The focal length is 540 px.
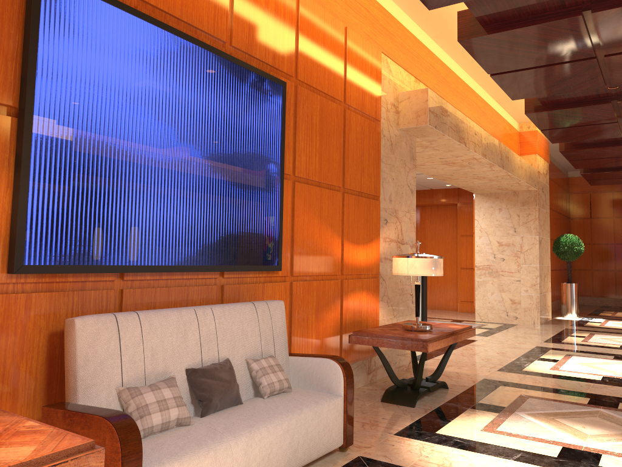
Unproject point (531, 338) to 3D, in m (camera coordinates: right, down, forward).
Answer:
(3.63, 2.08, 8.87)

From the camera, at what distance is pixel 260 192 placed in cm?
387

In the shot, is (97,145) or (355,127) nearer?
(97,145)

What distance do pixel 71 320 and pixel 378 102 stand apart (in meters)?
4.01

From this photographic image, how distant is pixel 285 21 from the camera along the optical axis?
428cm

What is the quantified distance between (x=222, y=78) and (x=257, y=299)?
156 cm

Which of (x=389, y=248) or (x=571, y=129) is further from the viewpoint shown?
(x=571, y=129)

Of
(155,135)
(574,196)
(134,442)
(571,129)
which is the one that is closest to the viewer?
(134,442)

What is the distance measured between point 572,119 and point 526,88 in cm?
177

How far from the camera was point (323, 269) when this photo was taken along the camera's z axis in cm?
464

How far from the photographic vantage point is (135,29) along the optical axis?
298cm

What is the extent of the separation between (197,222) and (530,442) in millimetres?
2709

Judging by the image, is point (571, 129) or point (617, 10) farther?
point (571, 129)

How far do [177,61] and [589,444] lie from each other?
371 centimetres

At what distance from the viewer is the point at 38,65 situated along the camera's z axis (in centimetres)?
251

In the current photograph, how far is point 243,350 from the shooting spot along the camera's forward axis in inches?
129

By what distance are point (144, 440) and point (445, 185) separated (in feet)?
34.6

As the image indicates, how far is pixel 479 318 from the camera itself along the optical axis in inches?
454

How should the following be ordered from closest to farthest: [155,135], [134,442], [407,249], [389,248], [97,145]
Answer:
1. [134,442]
2. [97,145]
3. [155,135]
4. [389,248]
5. [407,249]

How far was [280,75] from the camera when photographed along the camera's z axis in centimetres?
424

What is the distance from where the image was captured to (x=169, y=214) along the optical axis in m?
3.15

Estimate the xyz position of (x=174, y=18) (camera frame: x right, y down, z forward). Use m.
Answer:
(-0.84, -1.19, 3.33)

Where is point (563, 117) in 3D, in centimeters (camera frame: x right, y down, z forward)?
(354, -133, 755)
